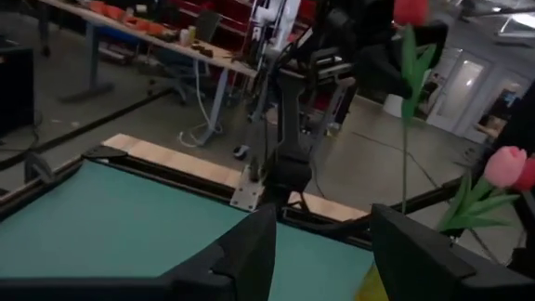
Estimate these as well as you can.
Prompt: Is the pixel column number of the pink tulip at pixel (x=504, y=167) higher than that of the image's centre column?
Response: yes

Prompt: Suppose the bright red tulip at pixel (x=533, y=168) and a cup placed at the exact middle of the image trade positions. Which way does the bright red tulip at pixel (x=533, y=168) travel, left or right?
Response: left

